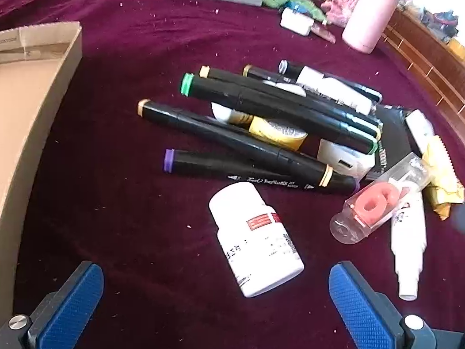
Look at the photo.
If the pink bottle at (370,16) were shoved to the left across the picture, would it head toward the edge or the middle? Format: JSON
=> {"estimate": "the middle"}
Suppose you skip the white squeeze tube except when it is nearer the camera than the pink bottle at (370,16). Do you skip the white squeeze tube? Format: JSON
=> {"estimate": "no"}
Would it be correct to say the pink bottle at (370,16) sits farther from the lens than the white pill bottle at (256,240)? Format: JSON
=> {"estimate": "yes"}
